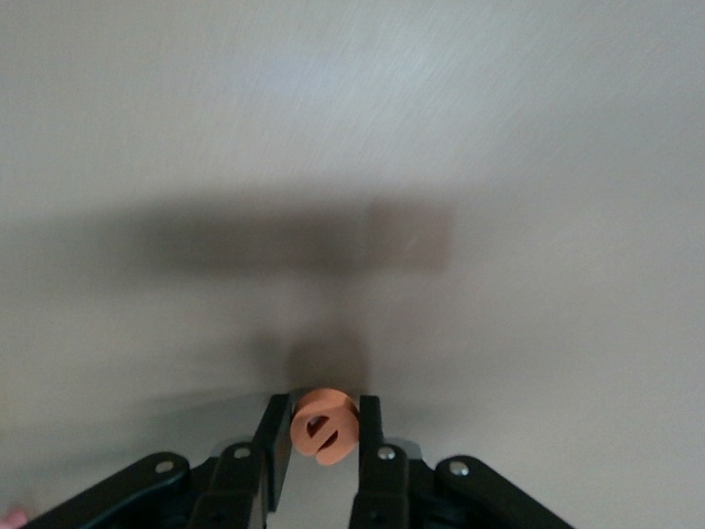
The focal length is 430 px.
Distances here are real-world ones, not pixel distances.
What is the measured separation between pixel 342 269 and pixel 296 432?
60mm

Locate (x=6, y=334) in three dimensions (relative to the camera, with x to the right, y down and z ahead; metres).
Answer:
(-0.126, 0.025, 0.153)

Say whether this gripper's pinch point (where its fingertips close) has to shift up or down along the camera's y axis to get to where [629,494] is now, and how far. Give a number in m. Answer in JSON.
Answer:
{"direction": "down", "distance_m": 0.036}

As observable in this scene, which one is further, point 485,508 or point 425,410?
point 425,410

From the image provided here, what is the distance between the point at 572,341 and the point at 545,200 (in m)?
0.06

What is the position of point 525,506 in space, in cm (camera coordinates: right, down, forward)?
(3.9, 5.4, 9.6)

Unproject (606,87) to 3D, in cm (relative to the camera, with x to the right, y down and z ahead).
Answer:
(8.3, -5.9, 14.0)

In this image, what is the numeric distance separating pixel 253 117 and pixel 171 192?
38mm

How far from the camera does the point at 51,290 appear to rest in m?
0.15

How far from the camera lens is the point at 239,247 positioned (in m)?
0.15

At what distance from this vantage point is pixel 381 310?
0.15 m

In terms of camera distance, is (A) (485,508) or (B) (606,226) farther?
(B) (606,226)

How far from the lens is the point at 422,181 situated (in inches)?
5.72

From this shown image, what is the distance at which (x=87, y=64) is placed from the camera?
0.13 m

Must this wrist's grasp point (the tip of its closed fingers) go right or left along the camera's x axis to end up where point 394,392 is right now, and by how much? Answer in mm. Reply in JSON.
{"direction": "right", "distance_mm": 26}

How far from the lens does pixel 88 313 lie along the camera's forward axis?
152 millimetres

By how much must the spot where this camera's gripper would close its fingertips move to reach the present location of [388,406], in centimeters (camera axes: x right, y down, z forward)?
(2.3, -0.6, 0.0)

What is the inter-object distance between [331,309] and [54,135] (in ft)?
0.35

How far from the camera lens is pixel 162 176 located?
142 millimetres

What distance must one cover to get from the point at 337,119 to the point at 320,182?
21 mm

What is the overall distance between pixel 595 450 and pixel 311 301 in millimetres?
131

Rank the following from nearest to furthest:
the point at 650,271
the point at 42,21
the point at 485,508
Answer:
the point at 485,508 → the point at 42,21 → the point at 650,271

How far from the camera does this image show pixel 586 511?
0.18 metres

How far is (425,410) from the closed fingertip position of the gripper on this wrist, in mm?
38

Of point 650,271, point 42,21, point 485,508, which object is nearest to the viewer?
point 485,508

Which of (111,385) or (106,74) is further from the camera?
(111,385)

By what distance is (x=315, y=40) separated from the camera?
0.440ft
